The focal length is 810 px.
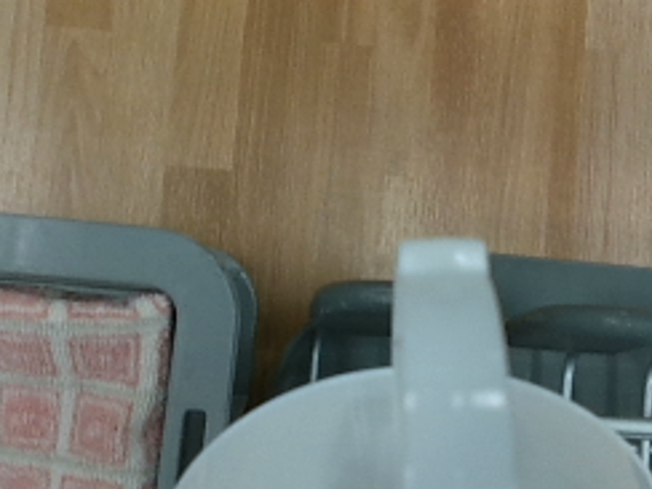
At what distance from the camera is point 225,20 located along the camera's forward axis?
1.140ft

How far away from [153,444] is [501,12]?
233 mm

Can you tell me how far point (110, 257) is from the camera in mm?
223

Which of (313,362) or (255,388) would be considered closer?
(313,362)

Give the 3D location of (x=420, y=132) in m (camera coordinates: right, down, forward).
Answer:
(0.041, -0.048, 0.347)

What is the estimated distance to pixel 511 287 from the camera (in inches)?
12.74

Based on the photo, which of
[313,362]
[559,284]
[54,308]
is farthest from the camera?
[559,284]

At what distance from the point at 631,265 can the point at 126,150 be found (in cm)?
21.2

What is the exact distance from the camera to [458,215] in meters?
0.345

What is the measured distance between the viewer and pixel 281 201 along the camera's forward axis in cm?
34.4

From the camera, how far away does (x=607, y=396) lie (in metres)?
0.322

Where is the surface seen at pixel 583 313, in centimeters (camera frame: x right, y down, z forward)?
(6.6, 1.8, 20.7)

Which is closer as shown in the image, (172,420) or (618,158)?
(172,420)

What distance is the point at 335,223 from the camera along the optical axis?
344mm

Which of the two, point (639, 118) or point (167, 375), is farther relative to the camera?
point (639, 118)

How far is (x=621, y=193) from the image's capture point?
0.348 meters

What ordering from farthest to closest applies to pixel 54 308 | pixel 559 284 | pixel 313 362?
pixel 559 284 > pixel 313 362 > pixel 54 308

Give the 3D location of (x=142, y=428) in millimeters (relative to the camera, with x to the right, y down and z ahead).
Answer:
(-50, 50, 228)

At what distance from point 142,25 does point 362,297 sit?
19.6 centimetres

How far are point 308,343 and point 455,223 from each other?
86mm

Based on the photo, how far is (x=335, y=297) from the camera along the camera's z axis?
20.9 cm

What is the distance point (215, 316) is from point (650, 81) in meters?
0.233

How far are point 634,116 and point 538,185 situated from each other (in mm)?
53
